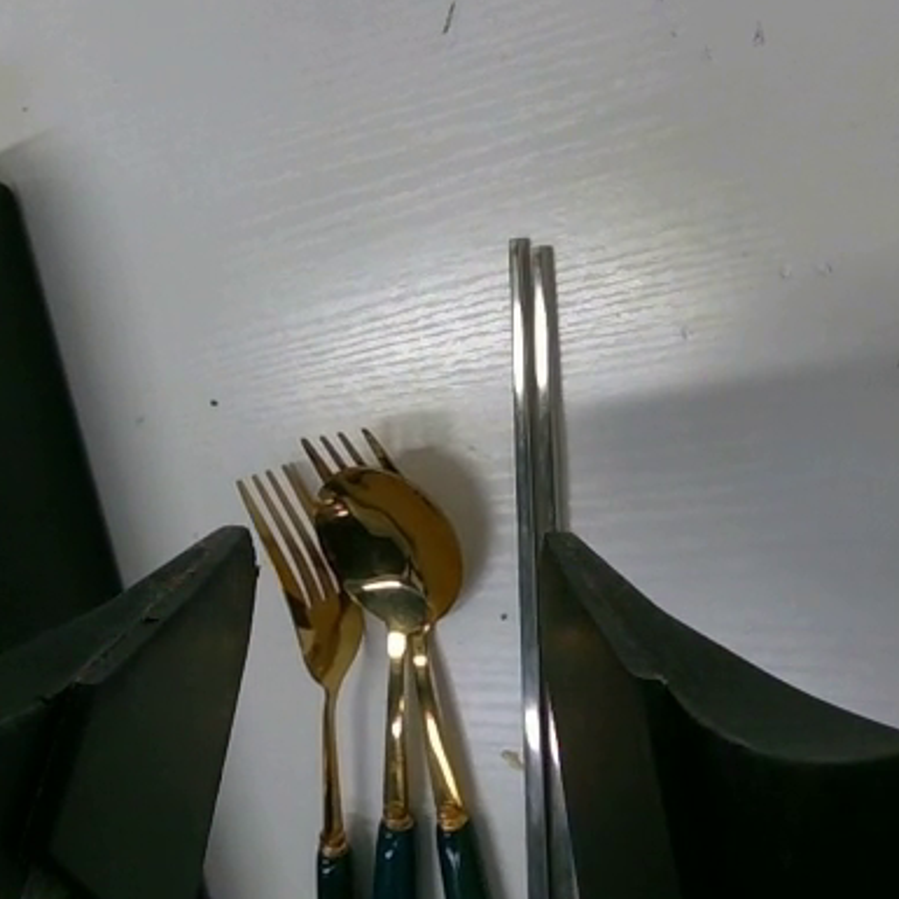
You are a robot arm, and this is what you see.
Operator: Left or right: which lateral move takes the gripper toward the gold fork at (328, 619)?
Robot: Left
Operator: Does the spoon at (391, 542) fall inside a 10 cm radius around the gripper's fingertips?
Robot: Yes
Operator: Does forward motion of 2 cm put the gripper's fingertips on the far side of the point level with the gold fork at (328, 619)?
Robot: No
